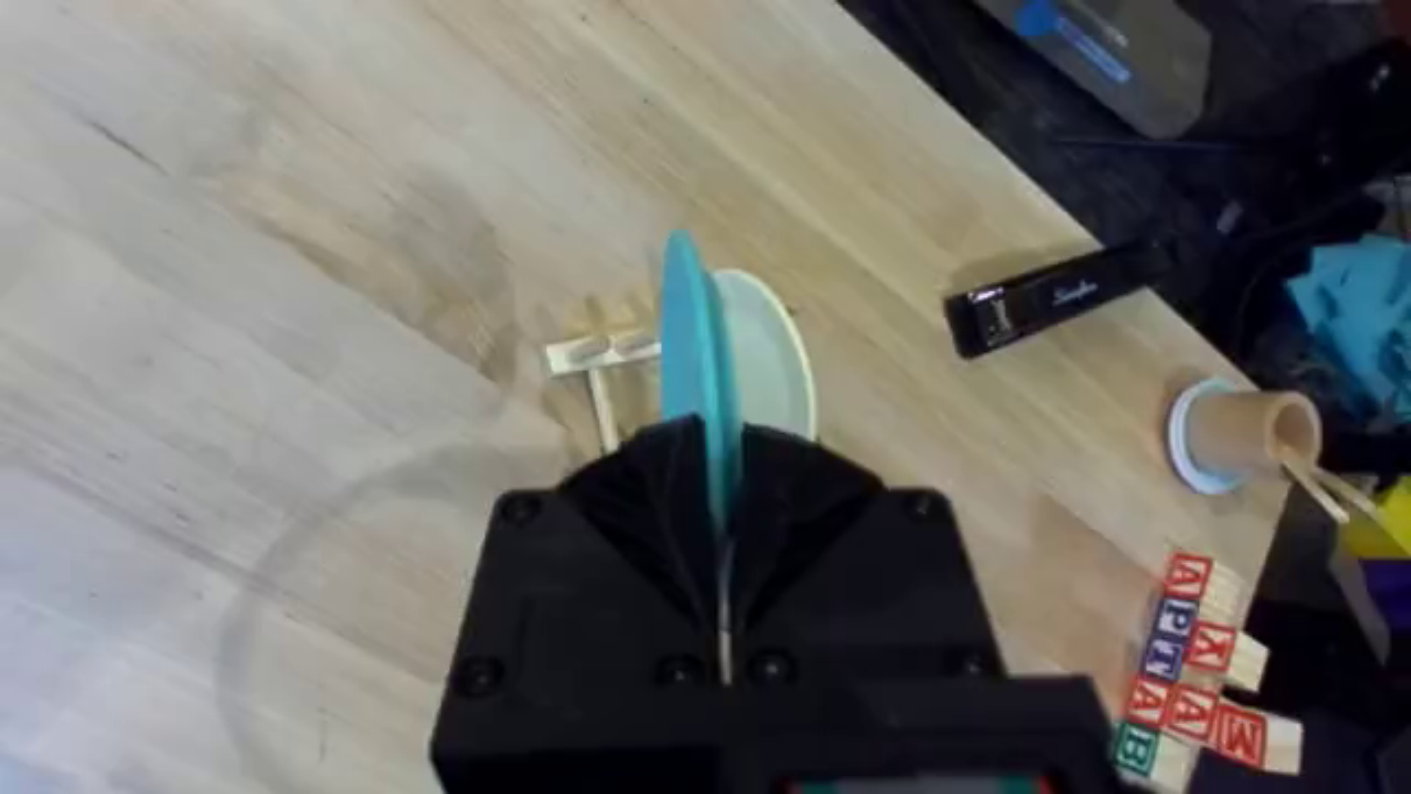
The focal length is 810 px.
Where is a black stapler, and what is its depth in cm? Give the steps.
Pixel: (1070, 292)
Edges: (1055, 264), (1072, 317)
Apparent size = √((1072 - 1055)² + (317 - 264)²) = 56 px
True size ≈ 3.3 cm
Depth = focal length × true size / apparent size = 810 × 3.3 / 56 = 47.7 cm
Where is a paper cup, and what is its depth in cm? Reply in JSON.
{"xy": [1246, 431], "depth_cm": 53.2}
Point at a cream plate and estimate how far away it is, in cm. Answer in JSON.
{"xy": [772, 365], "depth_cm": 36.0}
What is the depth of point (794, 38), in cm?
49.0
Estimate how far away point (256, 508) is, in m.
0.362
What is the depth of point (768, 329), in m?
0.357
